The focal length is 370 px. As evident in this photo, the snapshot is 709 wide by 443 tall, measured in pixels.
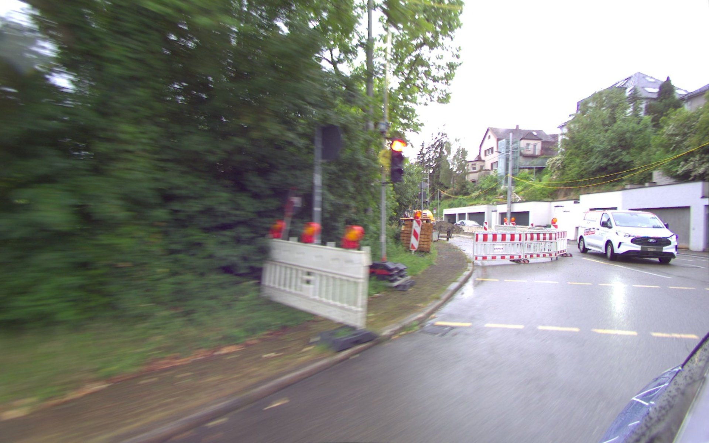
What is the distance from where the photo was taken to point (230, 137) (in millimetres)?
4963

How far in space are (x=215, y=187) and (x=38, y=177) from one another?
1984 millimetres

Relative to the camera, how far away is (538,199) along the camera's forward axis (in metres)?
34.3

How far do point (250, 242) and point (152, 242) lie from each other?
5.27ft

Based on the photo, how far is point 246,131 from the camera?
4.92 metres

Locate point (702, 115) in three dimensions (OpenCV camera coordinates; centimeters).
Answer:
(2217, -615, 2307)

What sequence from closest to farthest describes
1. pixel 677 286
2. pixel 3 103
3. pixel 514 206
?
pixel 3 103
pixel 677 286
pixel 514 206

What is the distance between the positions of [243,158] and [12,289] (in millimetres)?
2946

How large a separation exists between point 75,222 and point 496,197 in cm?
5281

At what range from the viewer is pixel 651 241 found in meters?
13.2

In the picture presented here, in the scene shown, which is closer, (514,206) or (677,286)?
(677,286)

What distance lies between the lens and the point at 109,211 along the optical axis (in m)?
4.38

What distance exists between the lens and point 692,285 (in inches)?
327

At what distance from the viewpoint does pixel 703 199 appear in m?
18.9

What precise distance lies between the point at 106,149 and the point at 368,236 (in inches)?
238

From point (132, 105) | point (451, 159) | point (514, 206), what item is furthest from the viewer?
point (451, 159)

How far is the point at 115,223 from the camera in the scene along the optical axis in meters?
4.30

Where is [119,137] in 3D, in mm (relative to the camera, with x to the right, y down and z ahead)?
(-2799, -936, 4447)

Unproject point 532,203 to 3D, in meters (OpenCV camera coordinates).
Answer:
(17.32, -1.24, 34.69)

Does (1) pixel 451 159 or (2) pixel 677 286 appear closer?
(2) pixel 677 286

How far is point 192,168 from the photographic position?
195 inches

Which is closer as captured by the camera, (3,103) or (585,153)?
(3,103)

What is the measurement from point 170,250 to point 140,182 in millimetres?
1118
